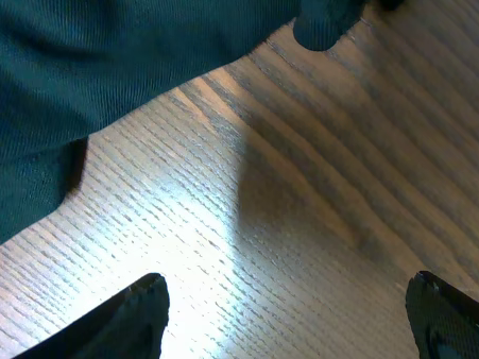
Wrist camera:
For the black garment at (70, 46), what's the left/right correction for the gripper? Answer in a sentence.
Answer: The TCP must translate sideways to align with the black garment at (70, 46), by 7.6 cm to the left.
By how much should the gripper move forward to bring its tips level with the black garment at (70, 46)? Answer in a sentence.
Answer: The along-axis distance from the fingertips to the black garment at (70, 46) works out to 5.5 cm.
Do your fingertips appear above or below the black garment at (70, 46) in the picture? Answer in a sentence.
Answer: In the picture, the fingertips are below the black garment at (70, 46).
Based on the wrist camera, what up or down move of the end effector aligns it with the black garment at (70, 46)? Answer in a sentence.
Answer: On the wrist cam picture, the black garment at (70, 46) is away from where the fingers aim, vertically, by 5.8 cm up.
